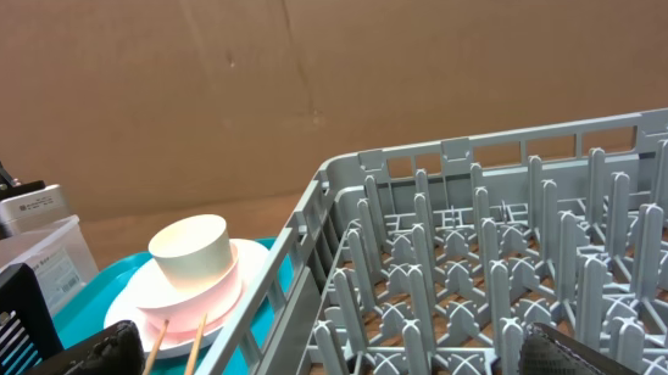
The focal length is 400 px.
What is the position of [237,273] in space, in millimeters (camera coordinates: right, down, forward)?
(-98, 87, 397)

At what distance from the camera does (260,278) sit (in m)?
0.278

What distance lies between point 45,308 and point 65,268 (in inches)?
12.01

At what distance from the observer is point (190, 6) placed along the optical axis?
0.559 m

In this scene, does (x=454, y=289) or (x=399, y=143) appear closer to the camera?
(x=454, y=289)

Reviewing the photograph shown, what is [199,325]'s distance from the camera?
362 mm

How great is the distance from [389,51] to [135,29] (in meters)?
0.378

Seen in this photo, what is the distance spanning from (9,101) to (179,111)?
1.114 feet

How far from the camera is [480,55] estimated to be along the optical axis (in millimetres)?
514

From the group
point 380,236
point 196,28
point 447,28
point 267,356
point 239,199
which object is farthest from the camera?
point 239,199

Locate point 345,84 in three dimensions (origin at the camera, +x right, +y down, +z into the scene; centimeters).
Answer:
(1.6, -14.6, 56.5)

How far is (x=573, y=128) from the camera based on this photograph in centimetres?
40.2

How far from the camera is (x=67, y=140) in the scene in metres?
0.707

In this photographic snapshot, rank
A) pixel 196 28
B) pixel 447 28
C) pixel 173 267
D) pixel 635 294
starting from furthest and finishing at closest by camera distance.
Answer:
pixel 196 28 → pixel 447 28 → pixel 173 267 → pixel 635 294

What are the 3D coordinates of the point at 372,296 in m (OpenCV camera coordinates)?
(0.033, 0.095, 0.342)

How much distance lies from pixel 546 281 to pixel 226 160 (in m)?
0.500

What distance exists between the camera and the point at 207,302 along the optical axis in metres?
0.366

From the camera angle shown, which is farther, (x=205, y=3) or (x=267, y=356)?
(x=205, y=3)

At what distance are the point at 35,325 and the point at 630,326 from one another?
11.86 inches

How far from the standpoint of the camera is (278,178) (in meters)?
0.654

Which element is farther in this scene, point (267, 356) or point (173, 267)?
point (173, 267)

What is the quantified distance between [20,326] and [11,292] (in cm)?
2.3

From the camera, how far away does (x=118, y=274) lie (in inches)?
20.48
